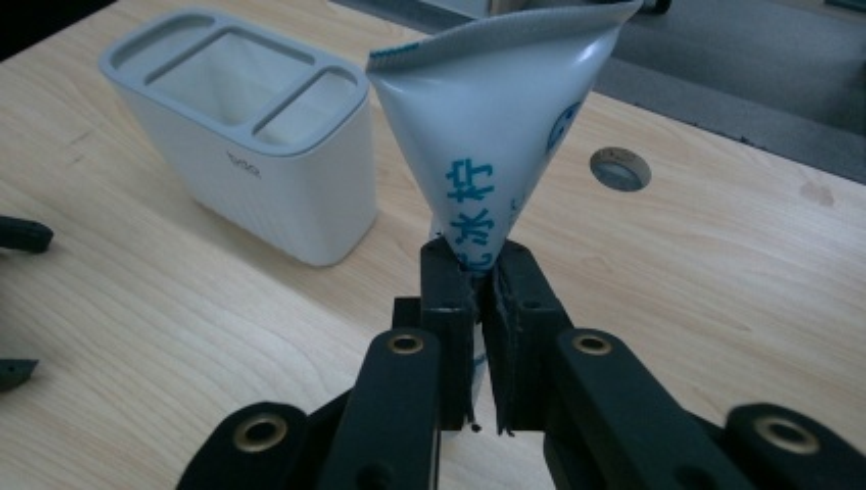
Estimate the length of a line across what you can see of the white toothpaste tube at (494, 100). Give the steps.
True span: about 3.2 cm
Opposite edges: (400, 47), (560, 138)
Span in the image = sqrt((560 - 400)^2 + (138 - 47)^2) = 184 px
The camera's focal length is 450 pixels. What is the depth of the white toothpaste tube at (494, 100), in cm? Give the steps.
Distance = focal length * true span / span in the image = 450 * 3.2 / 184 = 7.8 cm
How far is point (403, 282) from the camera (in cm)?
29.7
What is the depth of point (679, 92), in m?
1.368
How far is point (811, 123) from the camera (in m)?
1.310
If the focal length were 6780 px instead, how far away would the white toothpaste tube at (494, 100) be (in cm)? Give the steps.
Distance = focal length * true span / span in the image = 6780 * 3.2 / 184 = 117.9 cm
